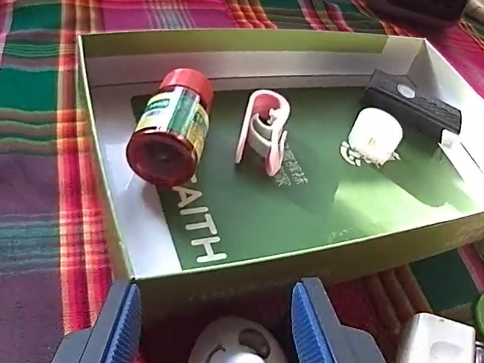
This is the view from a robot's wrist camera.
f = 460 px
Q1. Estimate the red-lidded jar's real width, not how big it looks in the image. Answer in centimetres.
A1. Roughly 2.9 cm

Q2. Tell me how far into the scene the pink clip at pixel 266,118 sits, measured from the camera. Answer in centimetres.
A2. Roughly 23.7 cm

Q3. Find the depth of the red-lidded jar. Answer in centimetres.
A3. Roughly 18.9 cm

